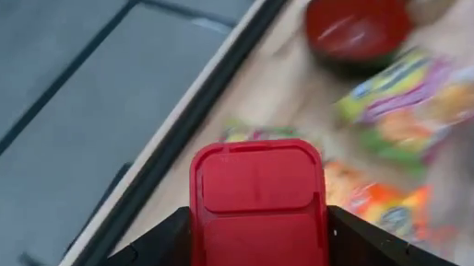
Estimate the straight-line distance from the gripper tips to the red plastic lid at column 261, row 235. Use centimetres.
It measures 1.2 cm.
